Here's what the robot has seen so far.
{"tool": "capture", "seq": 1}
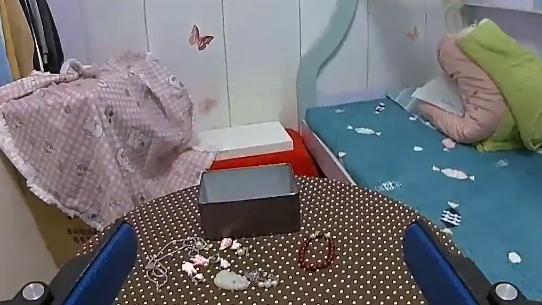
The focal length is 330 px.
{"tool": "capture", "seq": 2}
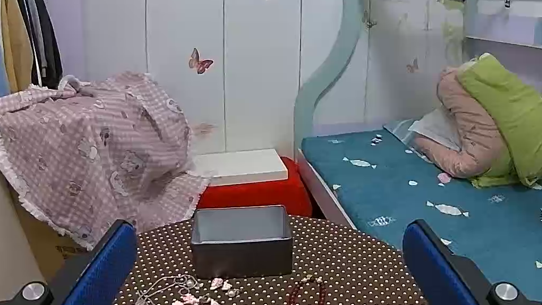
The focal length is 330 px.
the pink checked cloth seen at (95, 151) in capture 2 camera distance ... 0.88 m.
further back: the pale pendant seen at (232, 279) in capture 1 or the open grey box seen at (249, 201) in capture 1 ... The open grey box.
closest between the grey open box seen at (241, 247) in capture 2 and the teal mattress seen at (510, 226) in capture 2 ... The grey open box.
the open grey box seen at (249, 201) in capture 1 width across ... 0.14 m.
